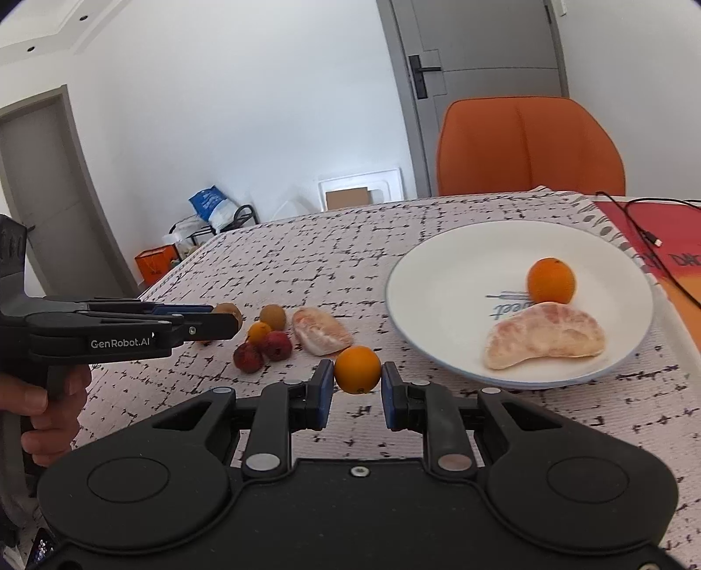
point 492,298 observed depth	0.25m
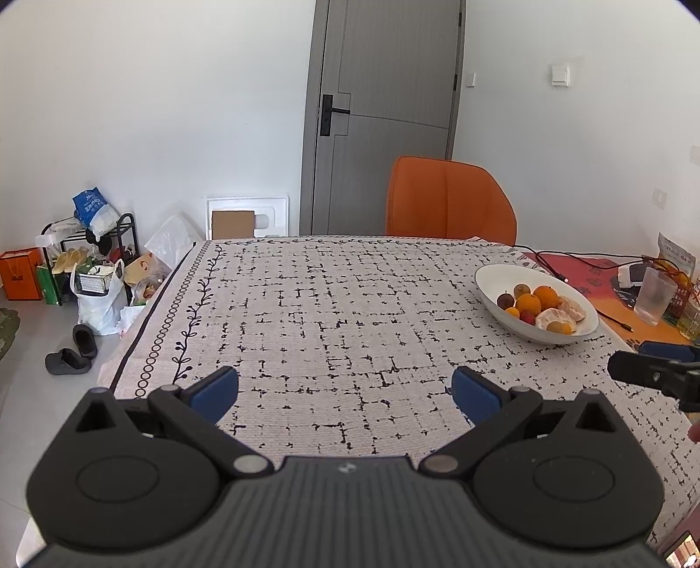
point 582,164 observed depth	0.88m
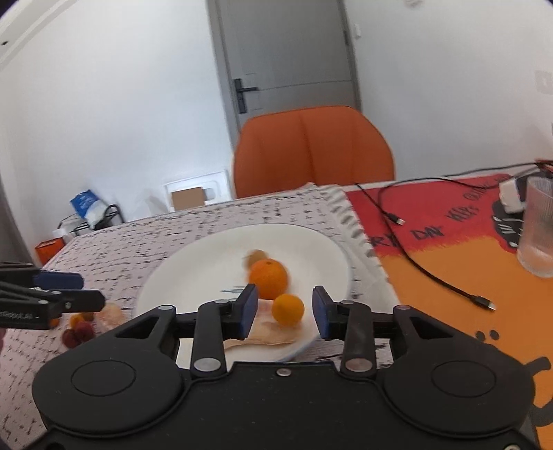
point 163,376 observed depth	0.05m
